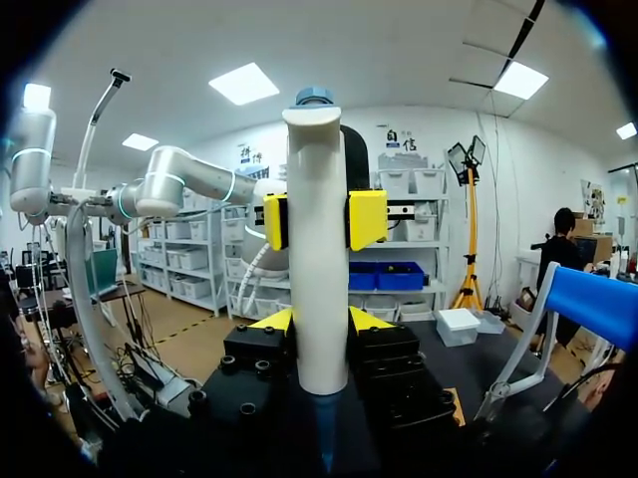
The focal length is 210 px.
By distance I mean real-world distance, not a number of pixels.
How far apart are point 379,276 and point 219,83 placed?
8.094ft

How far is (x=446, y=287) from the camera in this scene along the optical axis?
1.677 m

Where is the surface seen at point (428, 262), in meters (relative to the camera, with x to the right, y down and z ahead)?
(1.191, 0.333, 2.165)

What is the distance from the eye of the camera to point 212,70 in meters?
1.379

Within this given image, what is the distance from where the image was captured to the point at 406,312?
1.865m

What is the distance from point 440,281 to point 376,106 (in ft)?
7.290

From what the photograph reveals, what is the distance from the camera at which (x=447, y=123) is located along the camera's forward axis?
80.02 inches

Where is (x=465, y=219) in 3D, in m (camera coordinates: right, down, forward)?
(1.619, -0.154, 2.006)

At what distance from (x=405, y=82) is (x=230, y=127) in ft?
8.159

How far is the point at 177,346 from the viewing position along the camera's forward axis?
1445 millimetres

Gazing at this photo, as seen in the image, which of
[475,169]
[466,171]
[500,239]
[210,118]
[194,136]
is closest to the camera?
[475,169]

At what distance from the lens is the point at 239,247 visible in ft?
8.815

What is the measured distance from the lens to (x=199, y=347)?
151.6 centimetres

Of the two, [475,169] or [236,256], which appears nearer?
[475,169]

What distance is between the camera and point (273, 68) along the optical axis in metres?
1.537

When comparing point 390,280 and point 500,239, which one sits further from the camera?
point 500,239

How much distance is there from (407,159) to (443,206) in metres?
0.694

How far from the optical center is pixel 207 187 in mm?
528

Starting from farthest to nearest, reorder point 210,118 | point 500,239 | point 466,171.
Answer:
point 210,118
point 500,239
point 466,171

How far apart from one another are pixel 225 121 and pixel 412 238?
9.332 ft

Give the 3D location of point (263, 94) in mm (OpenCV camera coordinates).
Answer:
(-668, -1563, 1924)

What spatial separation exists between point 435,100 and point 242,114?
2.485 m

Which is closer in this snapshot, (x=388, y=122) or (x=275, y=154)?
(x=388, y=122)
